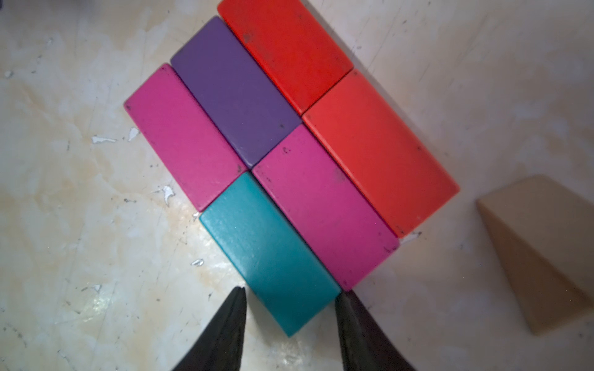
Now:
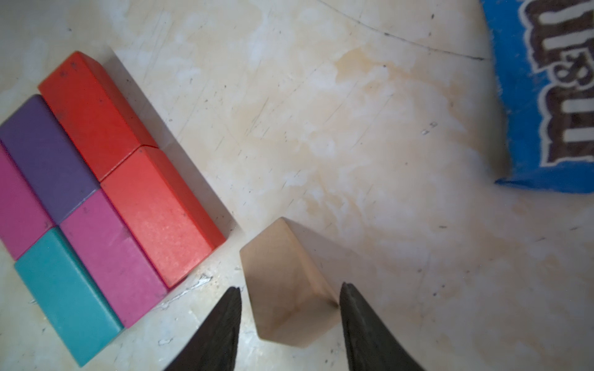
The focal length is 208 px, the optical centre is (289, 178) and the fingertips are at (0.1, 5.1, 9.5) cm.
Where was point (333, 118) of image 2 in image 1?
out of view
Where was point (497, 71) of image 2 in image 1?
out of view
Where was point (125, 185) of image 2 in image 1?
[335, 118]
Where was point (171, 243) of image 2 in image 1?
[401, 187]
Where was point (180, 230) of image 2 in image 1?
[413, 170]
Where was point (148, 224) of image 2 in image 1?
[368, 164]
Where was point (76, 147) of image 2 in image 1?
[268, 74]
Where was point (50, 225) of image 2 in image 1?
[243, 169]
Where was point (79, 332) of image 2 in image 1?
[287, 296]
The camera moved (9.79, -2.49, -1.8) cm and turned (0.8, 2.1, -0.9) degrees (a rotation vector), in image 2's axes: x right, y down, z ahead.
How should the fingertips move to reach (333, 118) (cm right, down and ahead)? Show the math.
In image 1: out of view, so can't triangulate
Depth ~ 11.2 cm
Right of the camera ~ 2.3 cm
Down from the camera ~ -3.0 cm
Offset = (right, down, depth) - fingertips = (2.3, -3.0, 11.2) - (0.1, 5.1, 9.5) = (2.2, -8.1, 1.7) cm
Between the fingers? no
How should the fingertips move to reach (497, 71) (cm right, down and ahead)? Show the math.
In image 1: out of view, so can't triangulate
Depth ~ 10.1 cm
Right of the camera ~ 10.1 cm
Down from the camera ~ -4.8 cm
Offset = (right, down, depth) - fingertips = (10.1, -4.8, 10.1) - (0.1, 5.1, 9.5) = (10.0, -9.9, 0.6) cm
Between the fingers? no
